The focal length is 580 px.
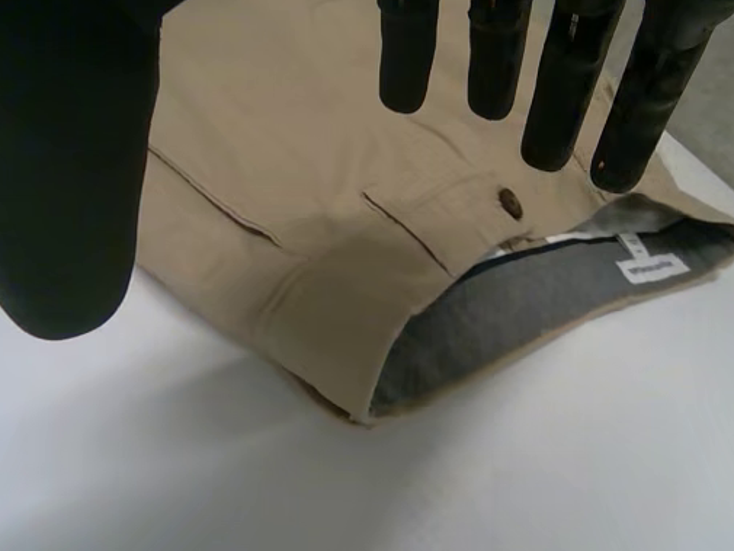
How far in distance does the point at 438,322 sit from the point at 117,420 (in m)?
0.126

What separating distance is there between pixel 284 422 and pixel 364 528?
0.040 meters

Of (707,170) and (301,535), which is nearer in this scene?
(301,535)

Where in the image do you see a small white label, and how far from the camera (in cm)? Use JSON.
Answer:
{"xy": [653, 269], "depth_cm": 35.2}

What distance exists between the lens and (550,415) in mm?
231

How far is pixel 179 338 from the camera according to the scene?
0.183 meters

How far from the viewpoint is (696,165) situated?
0.583 meters

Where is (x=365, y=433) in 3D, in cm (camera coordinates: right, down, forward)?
(0.0, 5.2, 18.8)

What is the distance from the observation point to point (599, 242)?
339 mm

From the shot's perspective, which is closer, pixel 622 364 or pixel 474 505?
pixel 474 505

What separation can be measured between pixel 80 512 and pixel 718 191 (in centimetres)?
61.0

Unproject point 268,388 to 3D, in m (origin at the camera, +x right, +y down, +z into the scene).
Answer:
(-0.031, 0.036, 0.184)

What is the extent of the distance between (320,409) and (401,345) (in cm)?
4.8

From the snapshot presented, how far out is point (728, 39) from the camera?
55.5cm

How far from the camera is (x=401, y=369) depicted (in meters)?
0.214

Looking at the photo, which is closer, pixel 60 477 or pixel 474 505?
pixel 60 477

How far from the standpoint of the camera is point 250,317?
0.633ft

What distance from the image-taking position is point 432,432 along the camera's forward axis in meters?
0.201

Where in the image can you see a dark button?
(510, 202)
